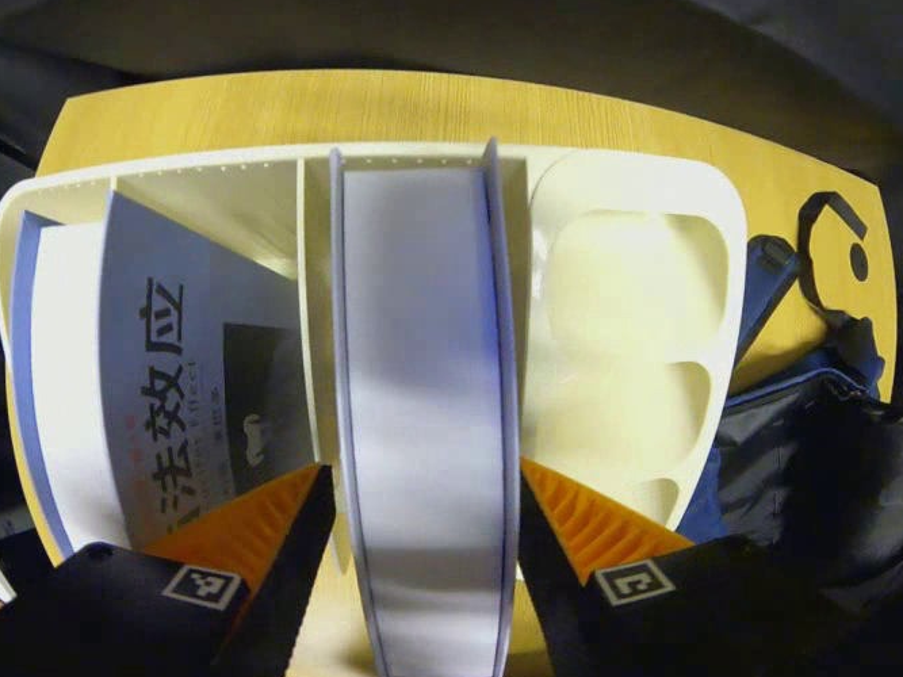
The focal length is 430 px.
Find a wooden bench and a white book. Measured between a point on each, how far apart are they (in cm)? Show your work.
Wooden bench: pixel (374, 102), depth ~ 33.0 cm
White book: pixel (424, 394), depth ~ 10.0 cm
Gap across the image ~ 21.4 cm
Depth gap = 33.0 - 10.0 = 23.0 cm
Straight-line distance = sqrt(gap across the image**2 + depth gap**2) = sqrt(21.4**2 + 23.0**2) = 31.4 cm
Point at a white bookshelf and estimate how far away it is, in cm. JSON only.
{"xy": [643, 205], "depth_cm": 14.2}
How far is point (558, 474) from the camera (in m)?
0.122
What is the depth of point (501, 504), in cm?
9.6
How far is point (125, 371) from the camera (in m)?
0.083
